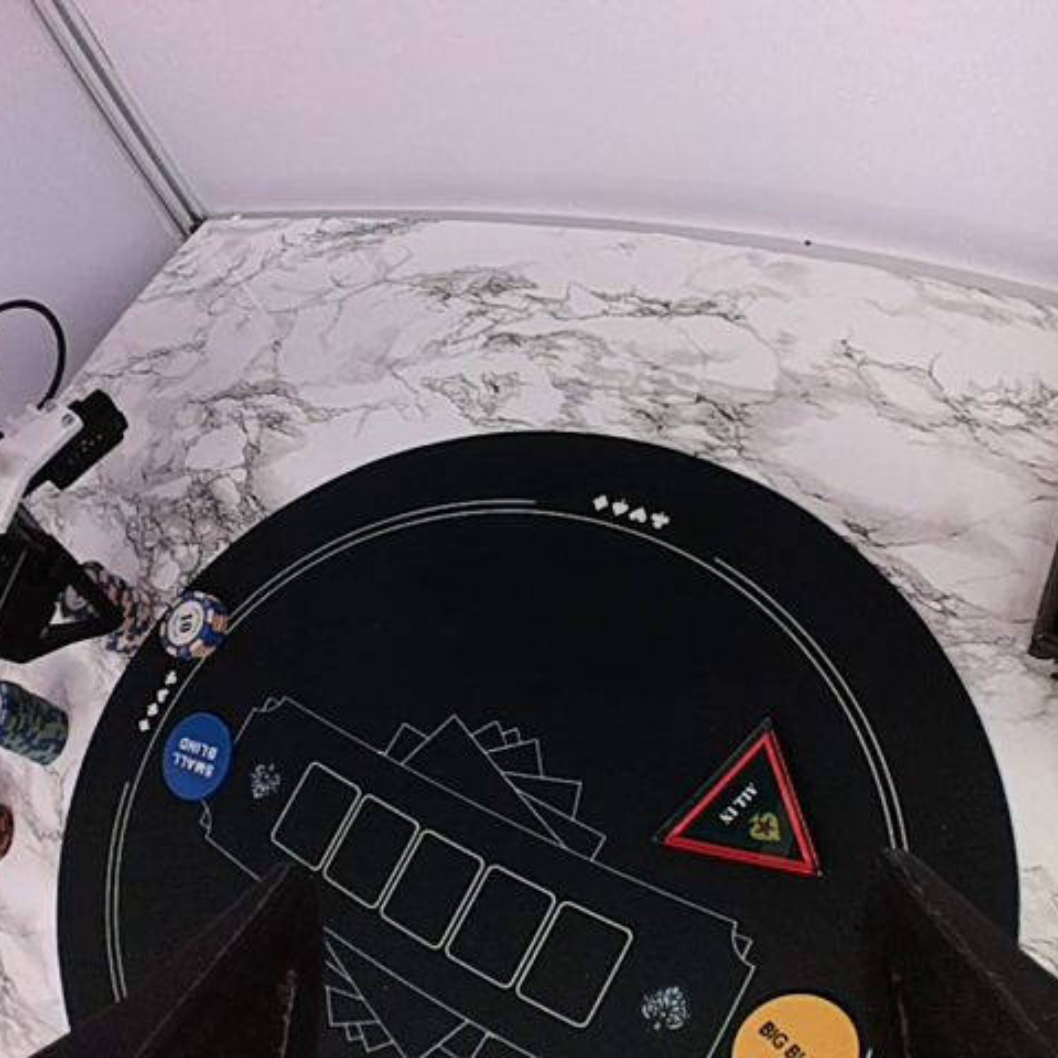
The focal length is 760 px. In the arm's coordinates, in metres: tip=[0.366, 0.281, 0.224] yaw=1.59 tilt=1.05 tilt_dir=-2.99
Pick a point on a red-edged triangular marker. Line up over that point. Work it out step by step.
Red-edged triangular marker: pixel (743, 816)
Spot straight below the gripper: (705, 941)
Error right in the image ≈ 0.019 m
Error up in the image ≈ 0.050 m
Image right, in the arm's axes = (cos(yaw), sin(yaw)) = (cos(1.59), sin(1.59)) = (-0.019, 1.000)
Image up, in the arm's axes = (-sin(yaw), cos(yaw)) = (-1.000, -0.019)
Move = error right · image right + error up · image up = 0.019 · (-0.019, 1.000) + 0.050 · (-1.000, -0.019) = (-0.050, 0.018) m
Goal = tip + move = (0.366, 0.281) + (-0.050, 0.018) = (0.316, 0.299) m
Length of the move = √((-0.050)² + 0.018²) = 0.053 m
Lined up to begin with (within 0.02 m)? 0.053 ≥ 0.02, so no
